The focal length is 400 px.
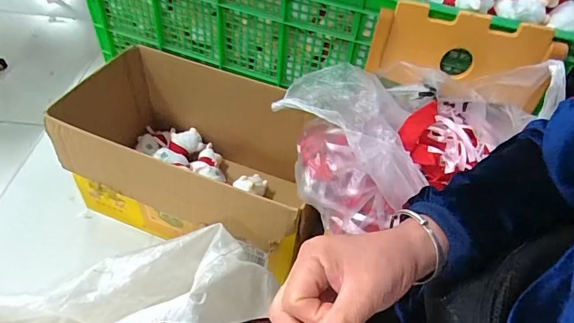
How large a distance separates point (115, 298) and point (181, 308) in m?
0.12

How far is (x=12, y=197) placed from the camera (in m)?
1.06

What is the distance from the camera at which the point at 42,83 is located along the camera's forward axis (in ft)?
3.81

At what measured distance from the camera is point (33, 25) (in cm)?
139.1

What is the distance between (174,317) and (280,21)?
0.55 meters

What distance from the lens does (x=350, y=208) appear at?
62.5 centimetres

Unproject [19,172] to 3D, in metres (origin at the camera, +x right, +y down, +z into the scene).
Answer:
(-0.728, 0.030, 1.075)

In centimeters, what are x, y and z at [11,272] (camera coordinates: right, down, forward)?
(-66.2, 26.7, 95.1)

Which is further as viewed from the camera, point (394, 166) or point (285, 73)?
point (285, 73)

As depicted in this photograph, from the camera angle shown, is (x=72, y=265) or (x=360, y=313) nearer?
(x=360, y=313)

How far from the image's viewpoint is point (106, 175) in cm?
76.0

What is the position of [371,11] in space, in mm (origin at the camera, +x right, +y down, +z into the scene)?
(144, -256, 676)

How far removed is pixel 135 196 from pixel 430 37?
60.5 centimetres

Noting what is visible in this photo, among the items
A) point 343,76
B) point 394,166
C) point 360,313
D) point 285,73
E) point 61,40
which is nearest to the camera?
point 360,313

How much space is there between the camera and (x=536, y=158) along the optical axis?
357 mm

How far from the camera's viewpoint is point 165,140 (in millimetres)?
1031

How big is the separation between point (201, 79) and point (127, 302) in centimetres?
49.6

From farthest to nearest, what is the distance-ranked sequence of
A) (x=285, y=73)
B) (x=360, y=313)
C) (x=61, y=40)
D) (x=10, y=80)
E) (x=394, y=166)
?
(x=61, y=40)
(x=10, y=80)
(x=285, y=73)
(x=394, y=166)
(x=360, y=313)

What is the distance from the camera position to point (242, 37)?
2.698ft

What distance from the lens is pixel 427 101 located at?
653 millimetres

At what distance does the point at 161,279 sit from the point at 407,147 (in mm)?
442

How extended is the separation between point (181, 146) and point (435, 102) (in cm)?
61.6
